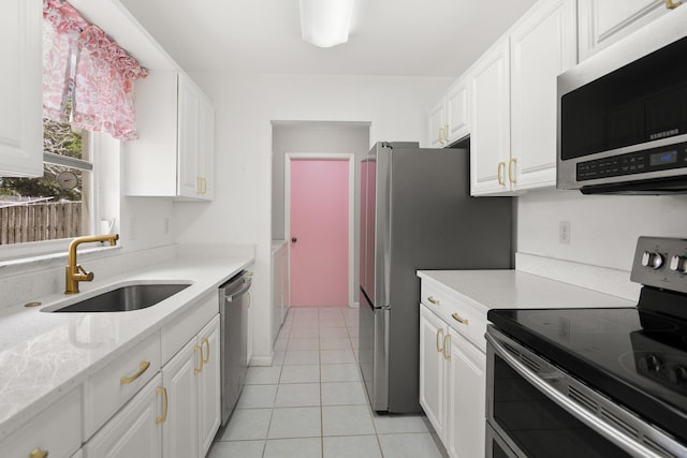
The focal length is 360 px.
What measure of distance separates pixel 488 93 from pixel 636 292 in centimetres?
114

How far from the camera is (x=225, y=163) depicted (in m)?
2.98

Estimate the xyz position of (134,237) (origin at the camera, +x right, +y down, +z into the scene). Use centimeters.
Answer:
(-136, 6, 233)

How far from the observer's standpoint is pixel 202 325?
1694mm

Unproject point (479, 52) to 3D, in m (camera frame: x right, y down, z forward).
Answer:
(0.98, -1.28, 2.59)

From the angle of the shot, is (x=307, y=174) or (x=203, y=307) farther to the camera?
(x=307, y=174)

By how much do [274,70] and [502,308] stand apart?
2.52 meters

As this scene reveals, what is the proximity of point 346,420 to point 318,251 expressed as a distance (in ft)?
9.43

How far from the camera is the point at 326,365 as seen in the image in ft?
9.61

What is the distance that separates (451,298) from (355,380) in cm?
134

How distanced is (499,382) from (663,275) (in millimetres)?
627

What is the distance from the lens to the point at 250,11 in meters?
2.06

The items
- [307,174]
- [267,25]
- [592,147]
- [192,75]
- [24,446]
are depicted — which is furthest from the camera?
[307,174]

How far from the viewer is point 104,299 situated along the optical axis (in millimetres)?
1725

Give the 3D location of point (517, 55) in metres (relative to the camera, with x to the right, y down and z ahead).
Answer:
(0.79, -0.79, 1.62)

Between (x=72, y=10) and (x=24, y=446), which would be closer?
(x=24, y=446)

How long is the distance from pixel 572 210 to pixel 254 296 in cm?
233

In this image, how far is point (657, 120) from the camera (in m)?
0.91

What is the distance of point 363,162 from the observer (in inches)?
106

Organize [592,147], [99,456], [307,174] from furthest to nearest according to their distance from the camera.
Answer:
[307,174], [592,147], [99,456]

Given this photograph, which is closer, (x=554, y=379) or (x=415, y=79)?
(x=554, y=379)

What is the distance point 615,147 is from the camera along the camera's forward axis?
1.03 meters

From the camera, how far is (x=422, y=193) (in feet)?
7.11
